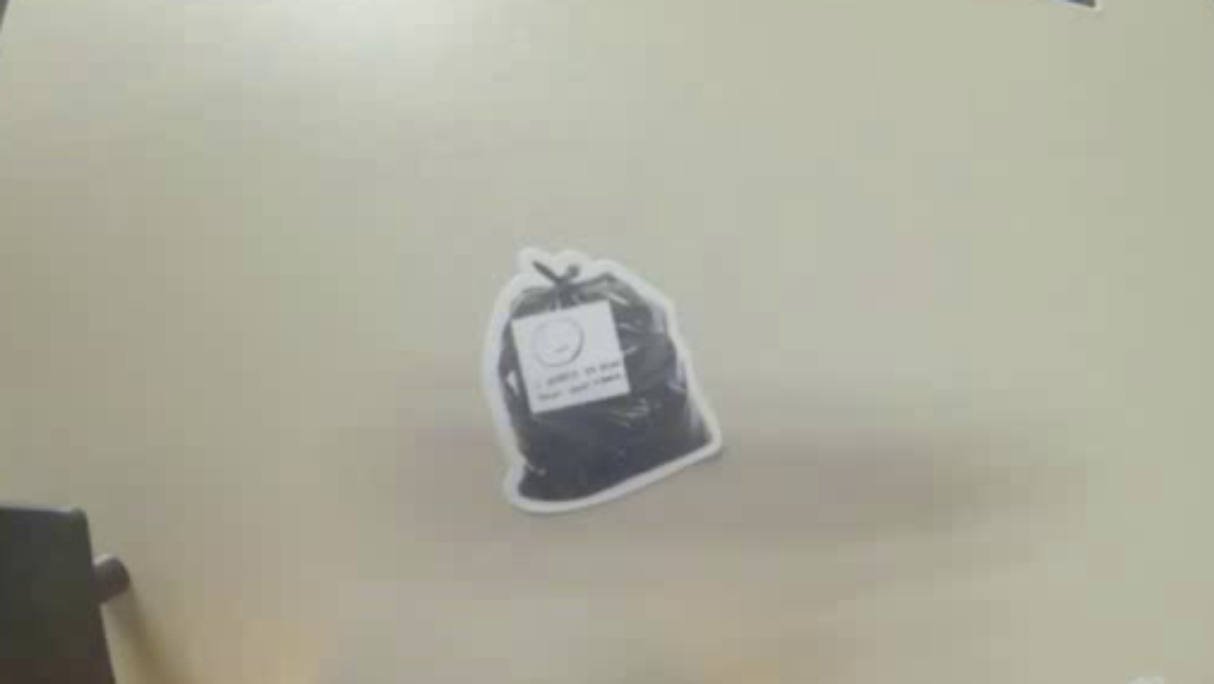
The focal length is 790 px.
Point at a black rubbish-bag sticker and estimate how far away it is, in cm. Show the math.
Location: (601, 409)
Endpoints: (491, 404), (680, 333)
Apparent size = sqrt((680 - 491)^2 + (404 - 333)^2) = 202 px
Actual size ≈ 3.8 cm
Distance from the camera = focal length * actual size / apparent size = 790 * 3.8 / 202 = 14.9 cm
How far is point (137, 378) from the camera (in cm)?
14.0
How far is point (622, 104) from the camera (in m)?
0.14
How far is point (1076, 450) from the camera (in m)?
0.14
